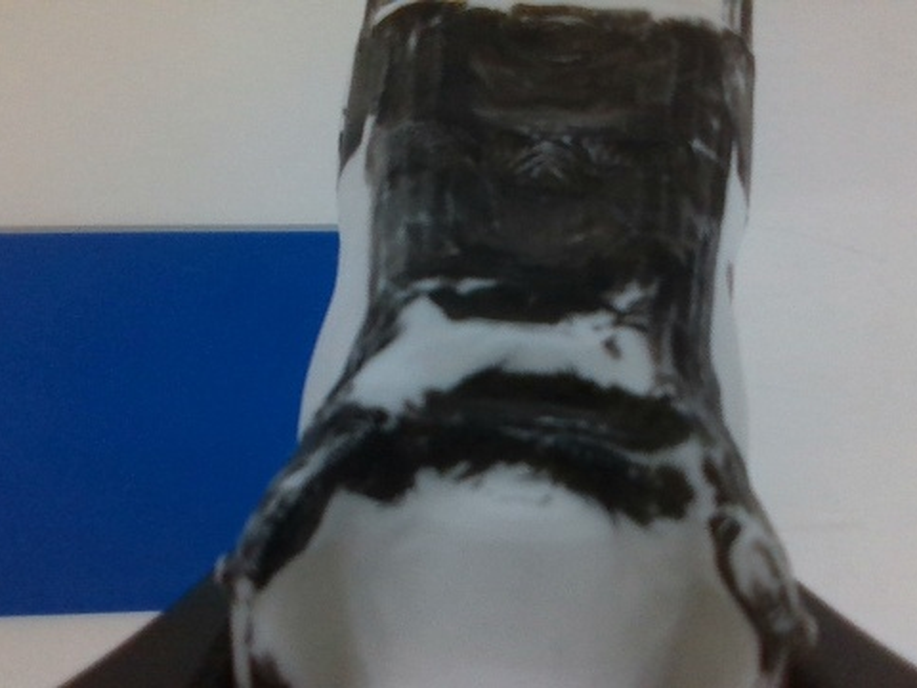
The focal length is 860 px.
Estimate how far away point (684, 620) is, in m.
0.08
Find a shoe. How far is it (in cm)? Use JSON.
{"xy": [530, 381], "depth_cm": 8.5}
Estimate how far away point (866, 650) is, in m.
0.08
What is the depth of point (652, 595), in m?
0.08
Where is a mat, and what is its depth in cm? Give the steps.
Position in the image: (60, 423)
Edges: (83, 234), (83, 612)
Span in the image = 612 - 234 = 378 px
True span ~ 10.1 cm
Distance from the camera = focal length * true span / span in the image = 860 * 10.1 / 378 = 23.0 cm
